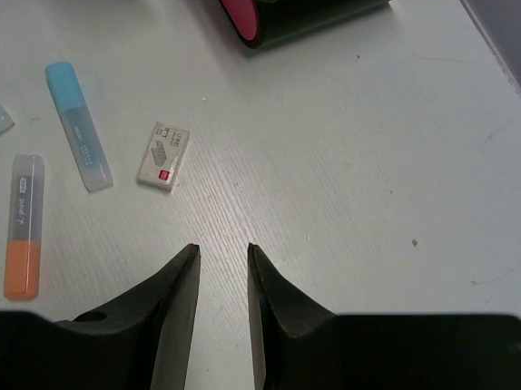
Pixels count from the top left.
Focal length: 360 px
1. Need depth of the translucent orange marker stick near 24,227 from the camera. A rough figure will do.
0.28 meters
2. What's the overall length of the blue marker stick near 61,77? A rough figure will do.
0.12 meters
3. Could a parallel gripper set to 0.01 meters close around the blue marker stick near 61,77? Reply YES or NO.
NO
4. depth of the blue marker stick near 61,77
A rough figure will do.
0.31 meters
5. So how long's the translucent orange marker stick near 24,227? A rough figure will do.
0.12 meters
